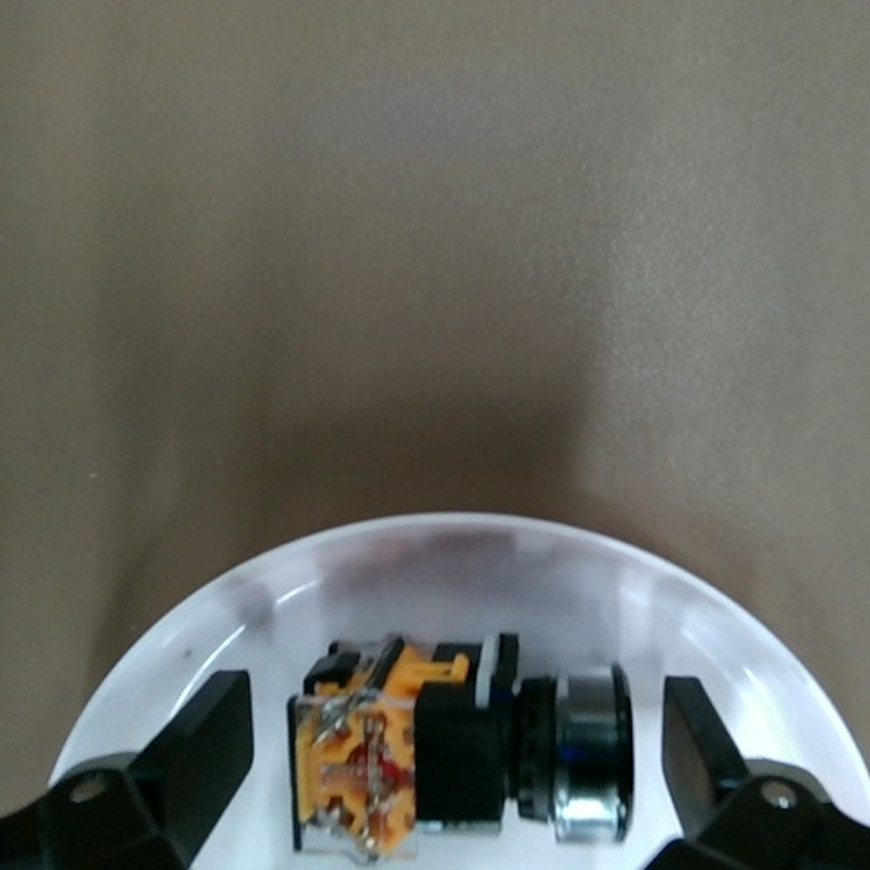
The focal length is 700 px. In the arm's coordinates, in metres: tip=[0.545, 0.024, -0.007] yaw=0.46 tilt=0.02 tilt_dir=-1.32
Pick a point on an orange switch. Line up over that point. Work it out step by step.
Orange switch: at (454, 763)
Going straight down, the gripper lands at: (463, 693)
Error right in the picture ≈ 0.000 m
Error up in the picture ≈ 0.001 m
Picture right, in the arm's axes = (cos(yaw), sin(yaw)) = (cos(0.46), sin(0.46)) = (0.896, 0.444)
Picture up, in the arm's axes = (-sin(yaw), cos(yaw)) = (-0.444, 0.896)
Move = error right × picture right + error up × picture up = 0.000 × (0.896, 0.444) + 0.001 × (-0.444, 0.896) = (0.000, 0.001) m
New position = tip + move = (0.545, 0.024) + (0.000, 0.001) = (0.545, 0.025) m
Distance to move = √(0.000² + 0.001²) = 0.001 m
Lined up before the move (within 0.02 m)? 0.001 < 0.02, so yes
